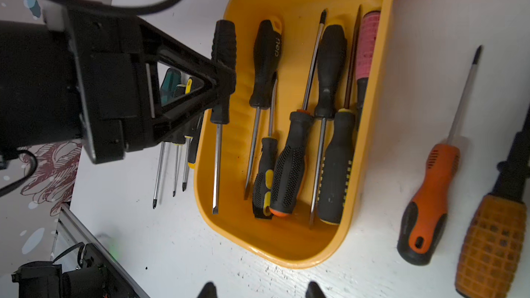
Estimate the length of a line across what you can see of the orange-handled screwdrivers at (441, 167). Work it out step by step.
Physical span ≈ 15.8 cm
Edges: (409, 263), (482, 46)
Span in pixels = √((482 − 409)² + (263 − 46)²) = 229 px
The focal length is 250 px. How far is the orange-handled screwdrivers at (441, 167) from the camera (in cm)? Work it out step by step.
Distance = focal length × physical span ÷ span in pixels = 250 × 15.8 ÷ 229 = 17.2 cm
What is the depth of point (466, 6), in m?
0.19
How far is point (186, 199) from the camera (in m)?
0.36
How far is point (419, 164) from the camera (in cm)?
19.9
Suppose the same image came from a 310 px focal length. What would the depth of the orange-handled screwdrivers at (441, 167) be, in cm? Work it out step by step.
Distance = focal length × physical span ÷ span in pixels = 310 × 15.8 ÷ 229 = 21.4 cm
